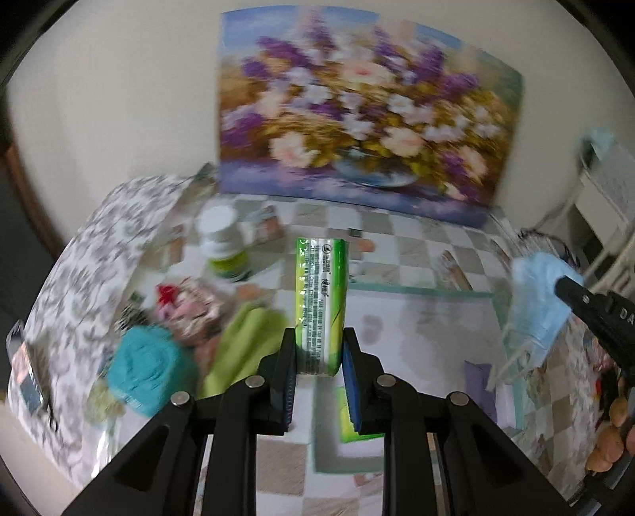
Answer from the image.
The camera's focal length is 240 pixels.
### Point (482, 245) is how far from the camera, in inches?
17.1

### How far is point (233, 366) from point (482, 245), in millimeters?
512

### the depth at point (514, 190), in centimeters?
46.2

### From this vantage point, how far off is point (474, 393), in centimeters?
23.6

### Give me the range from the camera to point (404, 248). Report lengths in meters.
0.405

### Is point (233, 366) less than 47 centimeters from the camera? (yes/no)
yes

